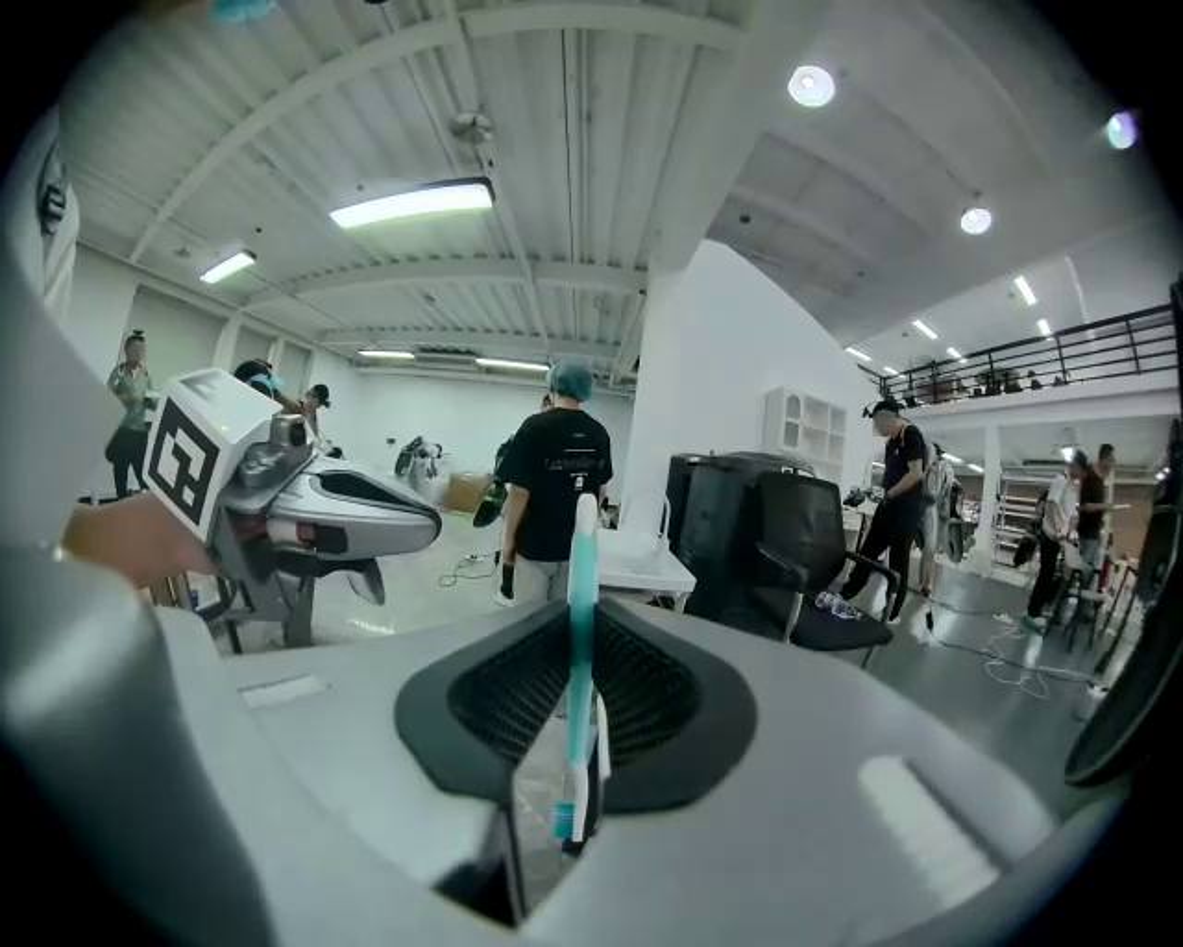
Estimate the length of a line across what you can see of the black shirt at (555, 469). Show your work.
Physical size ≈ 63.7 cm
Opposite edges: (516, 544), (585, 413)
Size in the image = √((585 − 516)² + (544 − 413)²) = 148 px
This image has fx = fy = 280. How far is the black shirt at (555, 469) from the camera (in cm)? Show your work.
Distance = focal length × physical size ÷ size in the image = 280 × 63.7 ÷ 148 = 120.5 cm
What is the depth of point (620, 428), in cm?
478.7
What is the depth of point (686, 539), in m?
1.61
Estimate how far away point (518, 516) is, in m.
1.14
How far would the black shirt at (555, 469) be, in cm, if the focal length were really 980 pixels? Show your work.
Distance = focal length × physical size ÷ size in the image = 980 × 63.7 ÷ 148 = 421.8 cm
